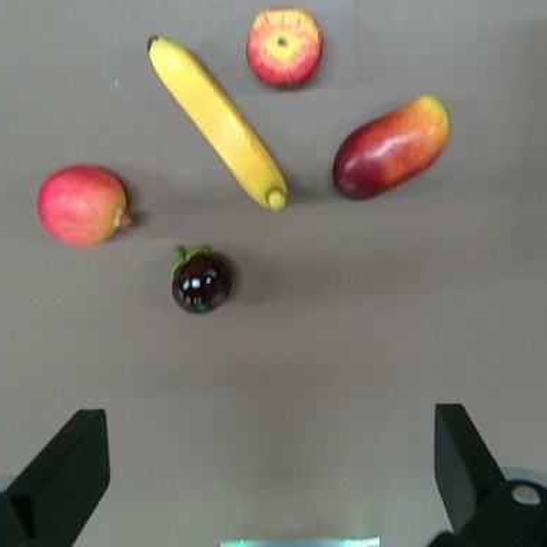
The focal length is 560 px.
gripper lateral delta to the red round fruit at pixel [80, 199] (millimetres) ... left 197
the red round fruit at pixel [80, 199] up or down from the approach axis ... up
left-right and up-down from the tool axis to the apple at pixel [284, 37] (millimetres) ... left 11 and up 179
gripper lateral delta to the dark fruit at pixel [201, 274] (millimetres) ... left 94
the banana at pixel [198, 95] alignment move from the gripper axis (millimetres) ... left 91 and up 136
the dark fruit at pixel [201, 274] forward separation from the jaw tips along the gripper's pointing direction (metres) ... 0.366
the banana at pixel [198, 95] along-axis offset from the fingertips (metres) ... 0.353
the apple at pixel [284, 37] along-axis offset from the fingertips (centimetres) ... 31.8
